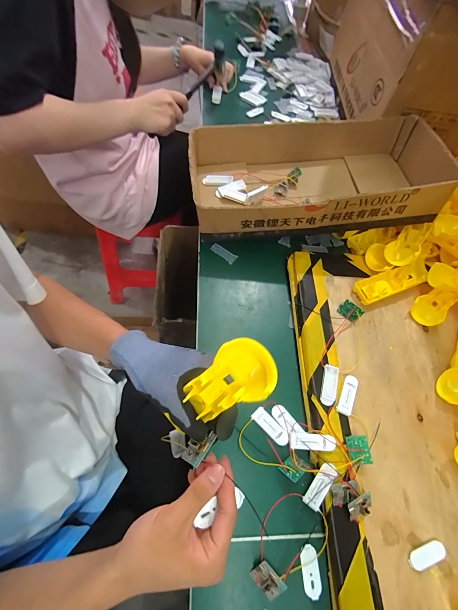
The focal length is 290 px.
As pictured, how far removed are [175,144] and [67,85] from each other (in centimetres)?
31.6

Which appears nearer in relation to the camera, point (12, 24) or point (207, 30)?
point (12, 24)

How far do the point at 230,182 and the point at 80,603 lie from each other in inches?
24.14

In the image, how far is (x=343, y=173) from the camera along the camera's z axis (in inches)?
24.47

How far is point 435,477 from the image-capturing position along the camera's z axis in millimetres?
357

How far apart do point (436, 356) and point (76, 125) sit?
74.4cm

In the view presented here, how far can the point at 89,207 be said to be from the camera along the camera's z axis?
0.767m

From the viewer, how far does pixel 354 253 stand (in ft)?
1.791

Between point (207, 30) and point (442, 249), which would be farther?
point (207, 30)

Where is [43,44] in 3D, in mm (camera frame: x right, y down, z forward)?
(-286, -394, 490)

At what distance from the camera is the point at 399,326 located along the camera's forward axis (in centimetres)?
47.5

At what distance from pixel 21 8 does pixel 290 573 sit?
83.6 cm

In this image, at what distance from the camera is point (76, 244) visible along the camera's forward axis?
4.434 ft

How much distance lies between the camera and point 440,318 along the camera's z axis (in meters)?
0.459

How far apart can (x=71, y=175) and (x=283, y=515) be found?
78.6cm

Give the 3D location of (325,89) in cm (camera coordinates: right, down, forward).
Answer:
(24.7, -54.3, 80.5)

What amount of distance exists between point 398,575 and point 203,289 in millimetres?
452

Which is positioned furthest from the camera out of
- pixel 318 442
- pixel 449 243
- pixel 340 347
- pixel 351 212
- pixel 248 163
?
pixel 248 163

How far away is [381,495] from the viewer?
337 mm

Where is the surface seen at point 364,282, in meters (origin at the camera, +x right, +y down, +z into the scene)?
(0.229, -0.032, 0.492)

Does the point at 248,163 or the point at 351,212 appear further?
the point at 248,163

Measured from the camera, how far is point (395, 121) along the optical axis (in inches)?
23.41

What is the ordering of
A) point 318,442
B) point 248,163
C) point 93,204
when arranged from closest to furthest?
point 318,442
point 248,163
point 93,204
